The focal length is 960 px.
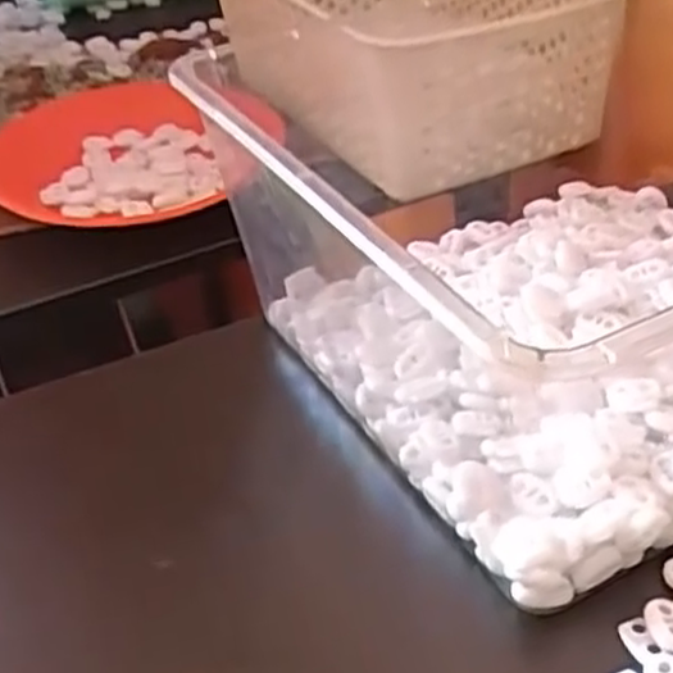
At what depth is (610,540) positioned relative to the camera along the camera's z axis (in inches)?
13.95

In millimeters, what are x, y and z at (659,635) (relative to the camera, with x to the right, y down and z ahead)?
(118, 110, 343)

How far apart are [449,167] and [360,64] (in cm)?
9.1

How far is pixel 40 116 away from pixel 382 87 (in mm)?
256

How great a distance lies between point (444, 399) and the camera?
0.426 m

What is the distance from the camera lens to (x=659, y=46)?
0.622 m

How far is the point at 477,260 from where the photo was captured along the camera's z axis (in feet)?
1.714

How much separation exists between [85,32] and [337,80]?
1.150ft

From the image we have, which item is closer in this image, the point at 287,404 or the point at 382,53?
the point at 287,404

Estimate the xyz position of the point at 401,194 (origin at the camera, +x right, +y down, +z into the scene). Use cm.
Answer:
(4.3, -9.4, 63.4)

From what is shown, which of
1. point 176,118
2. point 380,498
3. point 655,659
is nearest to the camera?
point 655,659

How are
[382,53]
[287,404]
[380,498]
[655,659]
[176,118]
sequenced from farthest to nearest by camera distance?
1. [176,118]
2. [382,53]
3. [287,404]
4. [380,498]
5. [655,659]

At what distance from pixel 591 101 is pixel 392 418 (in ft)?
1.120

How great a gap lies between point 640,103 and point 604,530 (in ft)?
1.278

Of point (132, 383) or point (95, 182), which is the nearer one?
point (132, 383)

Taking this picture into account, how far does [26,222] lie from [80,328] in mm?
73

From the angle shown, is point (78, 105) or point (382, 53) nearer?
point (382, 53)

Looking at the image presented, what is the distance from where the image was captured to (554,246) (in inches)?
19.27

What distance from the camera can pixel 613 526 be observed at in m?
0.353

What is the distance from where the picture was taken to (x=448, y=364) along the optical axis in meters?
0.442

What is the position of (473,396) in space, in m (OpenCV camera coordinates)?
(0.060, 0.026, 0.418)

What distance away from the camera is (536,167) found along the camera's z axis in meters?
0.664

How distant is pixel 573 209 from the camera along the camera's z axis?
56.7cm
